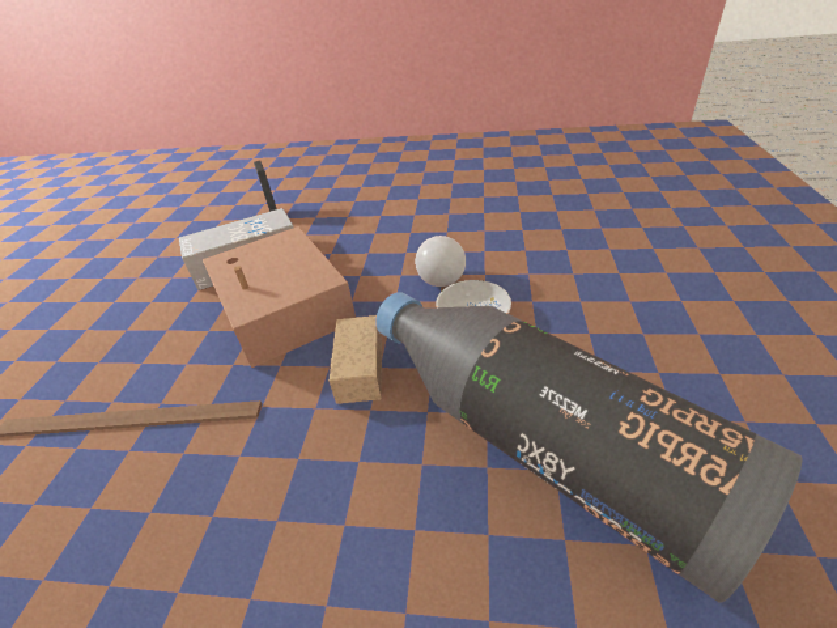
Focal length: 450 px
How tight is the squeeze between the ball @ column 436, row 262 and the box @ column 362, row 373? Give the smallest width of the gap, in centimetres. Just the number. 5.8
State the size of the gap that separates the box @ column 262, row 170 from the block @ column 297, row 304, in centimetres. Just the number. 9.1
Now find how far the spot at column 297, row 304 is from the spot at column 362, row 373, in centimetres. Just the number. 7.4
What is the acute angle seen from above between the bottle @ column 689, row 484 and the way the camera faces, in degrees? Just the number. 42
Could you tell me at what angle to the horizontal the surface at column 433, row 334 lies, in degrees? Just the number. 41
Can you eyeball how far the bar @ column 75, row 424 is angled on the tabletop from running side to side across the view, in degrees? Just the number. 1
